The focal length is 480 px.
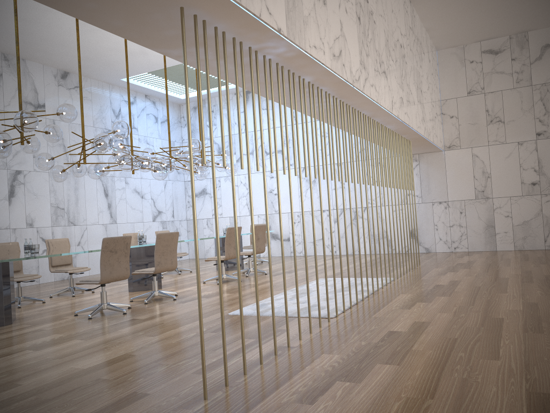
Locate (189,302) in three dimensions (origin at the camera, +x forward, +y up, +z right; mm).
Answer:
(6675, -1344, -1201)

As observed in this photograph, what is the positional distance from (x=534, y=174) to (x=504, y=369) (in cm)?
911

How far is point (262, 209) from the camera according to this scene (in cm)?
1409

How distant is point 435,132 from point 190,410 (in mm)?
9335

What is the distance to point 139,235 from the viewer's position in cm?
849

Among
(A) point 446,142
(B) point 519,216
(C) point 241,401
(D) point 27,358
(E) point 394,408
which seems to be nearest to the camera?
(E) point 394,408

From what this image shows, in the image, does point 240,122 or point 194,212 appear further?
point 240,122

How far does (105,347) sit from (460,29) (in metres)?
9.85

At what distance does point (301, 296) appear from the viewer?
21.0 feet

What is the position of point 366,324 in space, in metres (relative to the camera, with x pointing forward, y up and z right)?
(4.64, -1.15, 0.89)

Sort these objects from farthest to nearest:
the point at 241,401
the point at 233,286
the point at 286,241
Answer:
1. the point at 286,241
2. the point at 233,286
3. the point at 241,401

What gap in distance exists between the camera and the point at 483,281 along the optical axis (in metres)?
6.82

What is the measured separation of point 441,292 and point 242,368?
353cm

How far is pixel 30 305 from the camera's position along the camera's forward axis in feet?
24.2

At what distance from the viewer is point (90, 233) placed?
39.0 ft

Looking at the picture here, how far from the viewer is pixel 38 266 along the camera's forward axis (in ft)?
34.6

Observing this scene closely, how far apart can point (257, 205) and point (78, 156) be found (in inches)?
201

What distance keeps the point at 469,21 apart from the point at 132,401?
10136mm

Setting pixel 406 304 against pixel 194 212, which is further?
pixel 406 304

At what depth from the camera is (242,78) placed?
3634 millimetres

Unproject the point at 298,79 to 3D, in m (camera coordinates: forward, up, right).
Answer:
(4.62, 1.23, 0.23)

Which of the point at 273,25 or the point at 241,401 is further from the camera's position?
the point at 273,25

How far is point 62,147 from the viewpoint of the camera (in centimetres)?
1132
